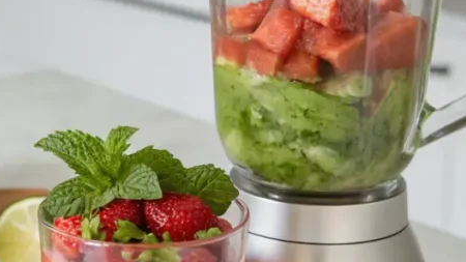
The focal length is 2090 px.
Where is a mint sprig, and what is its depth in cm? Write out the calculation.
Location: (97, 171)
Edges: (36, 147), (156, 175)
Size in the image = √((156 - 36)² + (175 - 147)²) = 123 px
Physical size ≈ 6.0 cm
Depth = focal length · physical size / size in the image = 2090 · 6.0 / 123 = 102.0 cm
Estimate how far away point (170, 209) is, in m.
1.005
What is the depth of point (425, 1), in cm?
104.7
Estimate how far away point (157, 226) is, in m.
1.006
